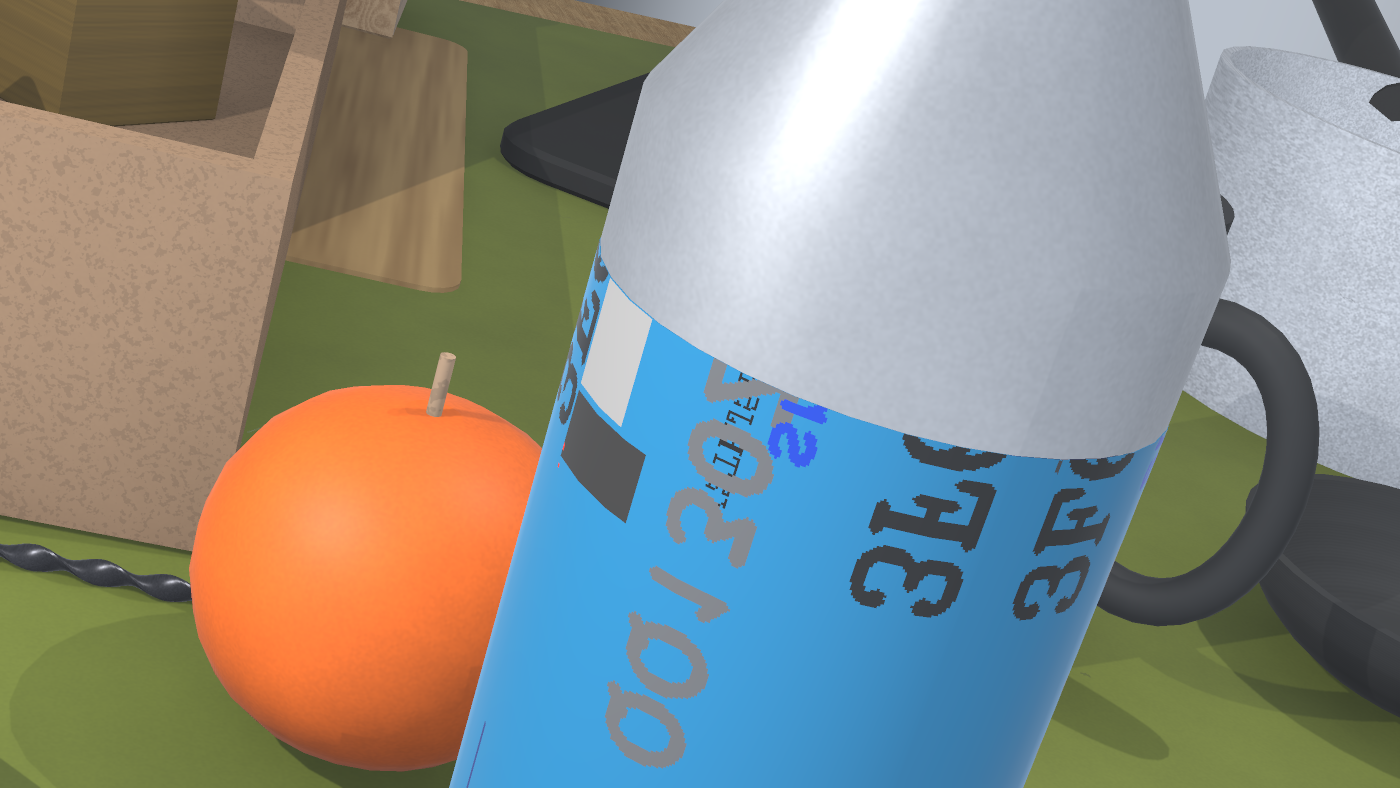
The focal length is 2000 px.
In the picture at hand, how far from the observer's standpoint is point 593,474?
0.224 meters

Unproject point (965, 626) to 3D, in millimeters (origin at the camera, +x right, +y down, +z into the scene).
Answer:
(29, 25, 215)

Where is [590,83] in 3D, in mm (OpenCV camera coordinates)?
(-43, -121, 778)

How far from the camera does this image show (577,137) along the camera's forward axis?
26.23 inches

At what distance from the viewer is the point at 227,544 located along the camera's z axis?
304 mm

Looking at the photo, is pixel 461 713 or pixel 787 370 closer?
pixel 787 370

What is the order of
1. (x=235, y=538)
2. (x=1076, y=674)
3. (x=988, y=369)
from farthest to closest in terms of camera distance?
(x=1076, y=674), (x=235, y=538), (x=988, y=369)

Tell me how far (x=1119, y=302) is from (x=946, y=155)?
2.4 centimetres

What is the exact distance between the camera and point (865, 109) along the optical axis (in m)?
0.200

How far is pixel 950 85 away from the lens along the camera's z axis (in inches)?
7.85

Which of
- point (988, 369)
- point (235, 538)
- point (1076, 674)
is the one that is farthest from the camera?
point (1076, 674)

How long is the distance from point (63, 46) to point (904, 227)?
401 mm

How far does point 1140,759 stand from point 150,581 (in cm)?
19.7

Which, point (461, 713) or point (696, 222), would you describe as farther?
point (461, 713)

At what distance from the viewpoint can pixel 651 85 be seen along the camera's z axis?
22.2 centimetres

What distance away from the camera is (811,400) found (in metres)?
0.205

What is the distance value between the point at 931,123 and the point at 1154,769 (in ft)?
0.775

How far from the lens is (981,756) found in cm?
22.7

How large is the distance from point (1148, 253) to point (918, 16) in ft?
0.111

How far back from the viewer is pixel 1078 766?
39.3cm

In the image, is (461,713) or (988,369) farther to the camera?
(461,713)

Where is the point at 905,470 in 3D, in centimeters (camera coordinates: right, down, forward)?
(2.1, 0.8, 20.6)
